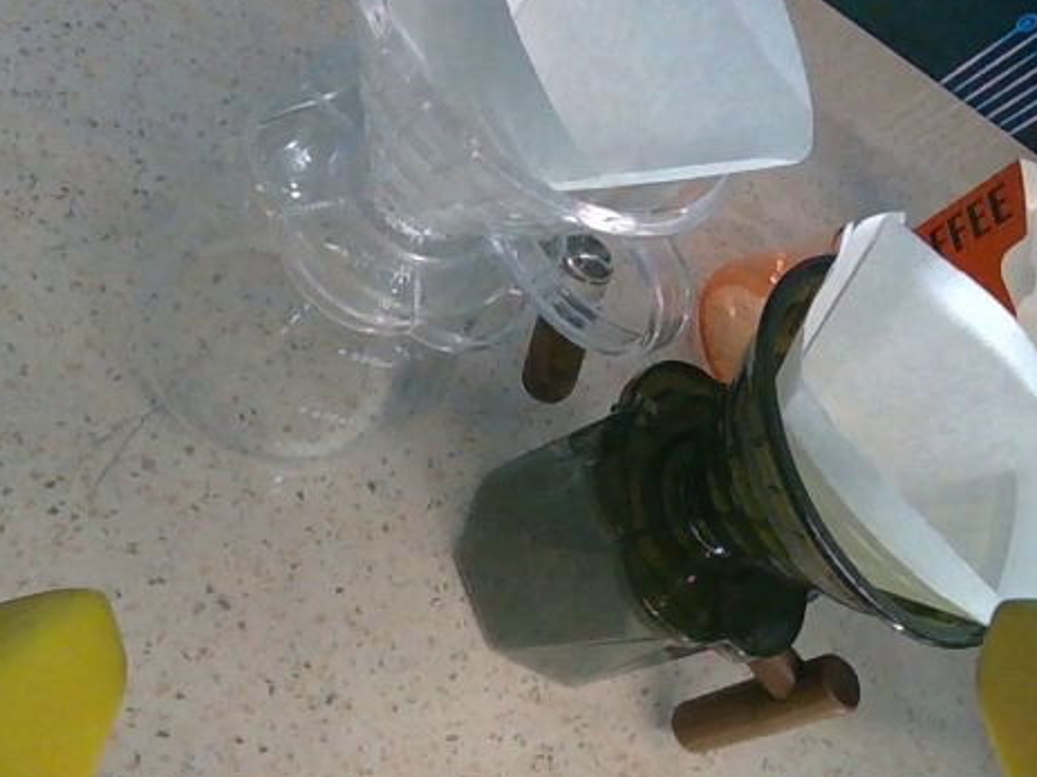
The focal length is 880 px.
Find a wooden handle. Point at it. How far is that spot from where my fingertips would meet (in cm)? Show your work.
Where the fingertips would meet: at (546, 643), depth ≈ 9.3 cm
Wooden handle: at (737, 715), depth ≈ 31.6 cm
Ahead = object depth - fingertip depth = 31.6 - 9.3 = 22.3 cm
Right of the fingertips ≈ 7.3 cm
Down from the fingertips ≈ 10.9 cm
Distance = √(ahead² + right² + down²) = √(22.3² + 7.3² + 10.9²) = 25.9 cm
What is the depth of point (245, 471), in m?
0.30
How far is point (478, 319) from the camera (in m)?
0.24
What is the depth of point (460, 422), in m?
0.36
